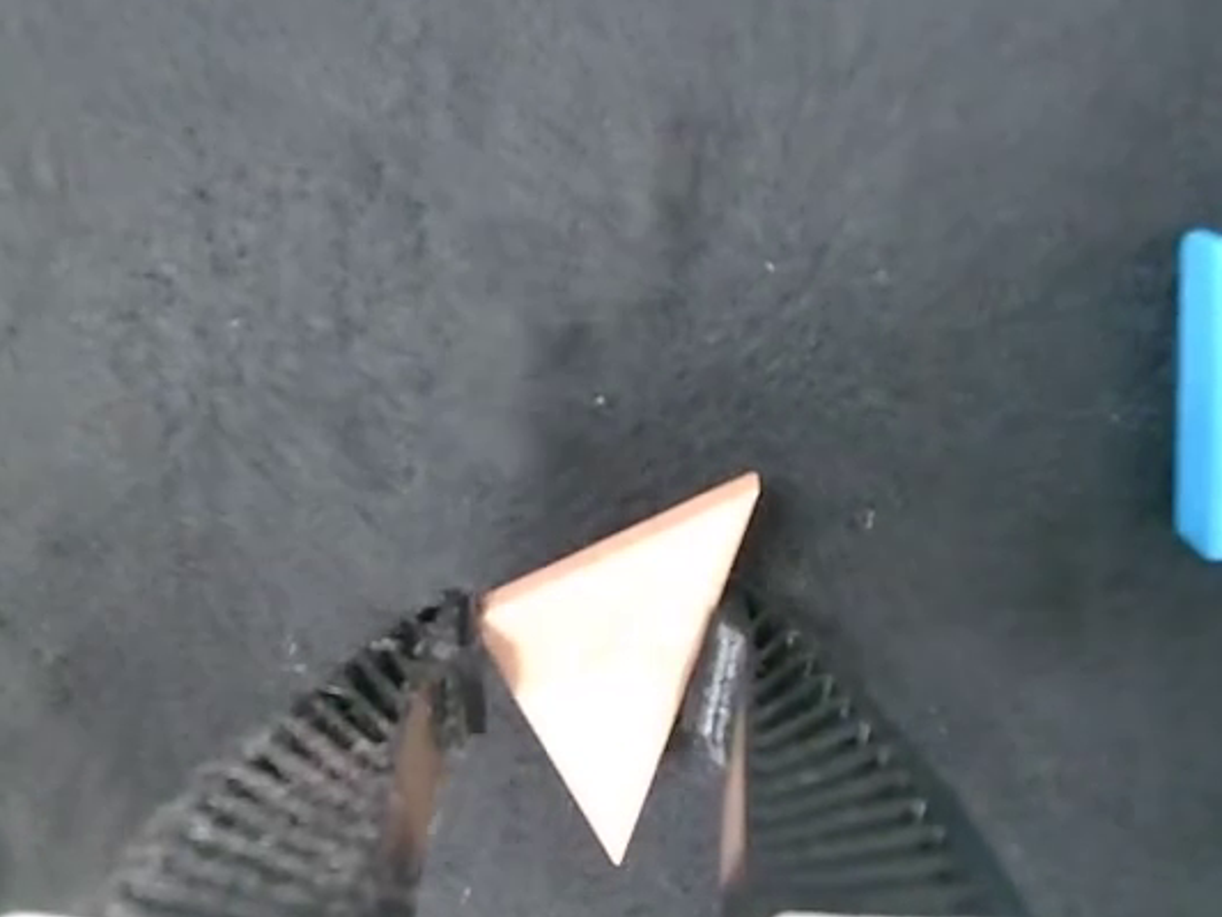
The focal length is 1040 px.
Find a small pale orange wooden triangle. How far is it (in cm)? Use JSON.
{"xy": [621, 635], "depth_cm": 12.1}
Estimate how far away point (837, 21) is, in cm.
10.8
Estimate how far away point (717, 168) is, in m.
0.114
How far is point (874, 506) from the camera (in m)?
0.125
